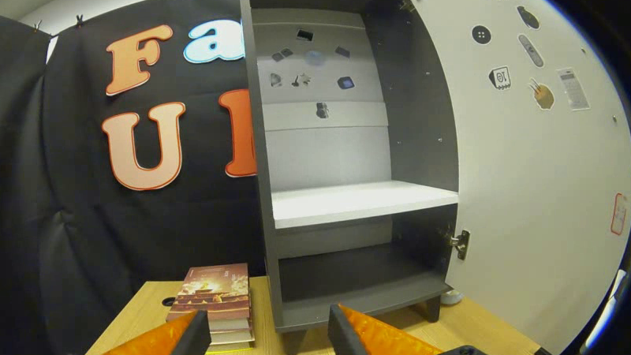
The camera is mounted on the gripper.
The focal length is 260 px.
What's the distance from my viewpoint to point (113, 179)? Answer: Roughly 27.3 inches from the viewpoint.
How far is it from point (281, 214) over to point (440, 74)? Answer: approx 17.4 inches
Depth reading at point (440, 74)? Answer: It's roughly 17.1 inches from the lens.
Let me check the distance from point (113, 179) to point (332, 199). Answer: My estimate is 30.2 inches.
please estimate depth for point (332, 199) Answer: About 18.7 inches from the camera.
